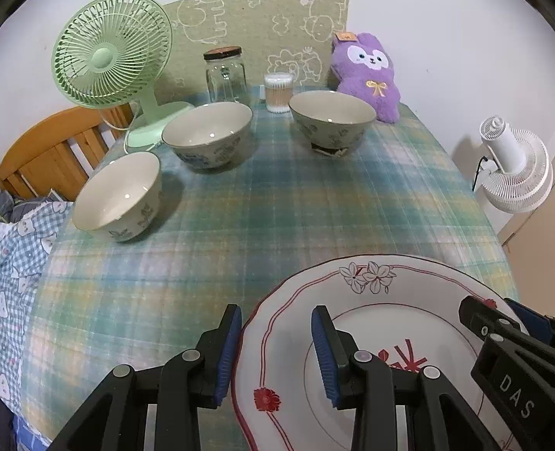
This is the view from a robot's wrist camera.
<question>Based on this photo, what's the distance between the surface at (232, 52) and the surface at (205, 420)?
Options: 263 mm | 510 mm</question>
<answer>510 mm</answer>
<question>How much deeper does the surface at (232, 52) sit in the image than the surface at (435, 243)?
Options: 10 mm | 95 mm | 45 mm | 21 mm</question>
<answer>95 mm</answer>
<question>How far does the surface at (353, 392) lie from the point of view of this shot?
Options: 57 mm | 35 mm | 150 mm | 92 mm</question>
<answer>57 mm</answer>
<question>How far apart are the surface at (446, 282) and the surface at (353, 392) in real space, point to point?
Options: 239 mm | 112 mm</question>
<answer>112 mm</answer>
<question>I need to know if the surface at (446, 282) is closer than 60 mm to the camera.
Options: Yes | No</question>
<answer>No</answer>
<question>Depth to the surface at (205, 420), please.
Options: 140 mm | 235 mm | 395 mm</question>
<answer>140 mm</answer>
<question>If you measured from the camera, would the surface at (375, 81) or the surface at (444, 145) be closer?
Options: the surface at (375, 81) | the surface at (444, 145)</question>
<answer>the surface at (375, 81)</answer>
